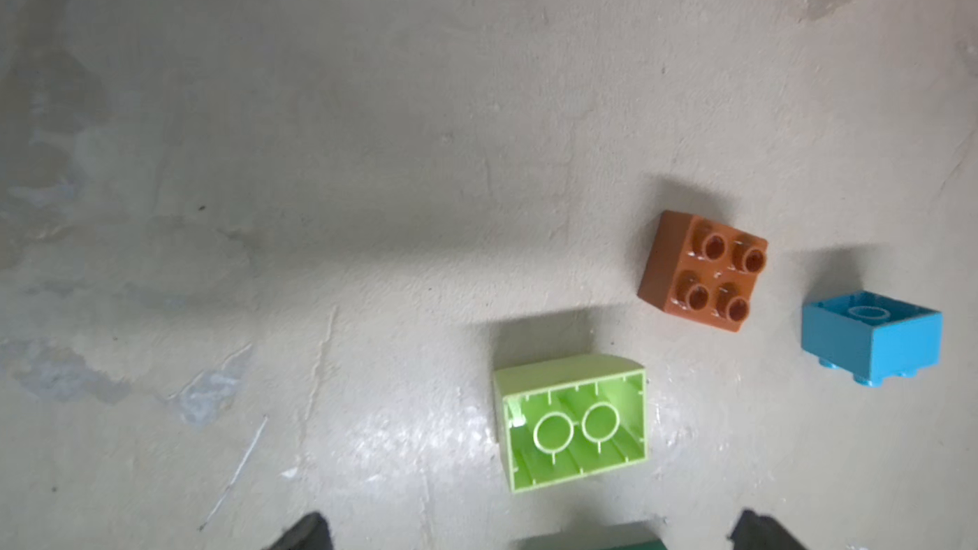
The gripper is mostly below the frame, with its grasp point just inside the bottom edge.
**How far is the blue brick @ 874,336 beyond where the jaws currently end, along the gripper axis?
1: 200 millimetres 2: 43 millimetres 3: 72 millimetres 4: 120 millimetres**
3

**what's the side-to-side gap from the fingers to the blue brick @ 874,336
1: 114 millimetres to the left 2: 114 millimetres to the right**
2

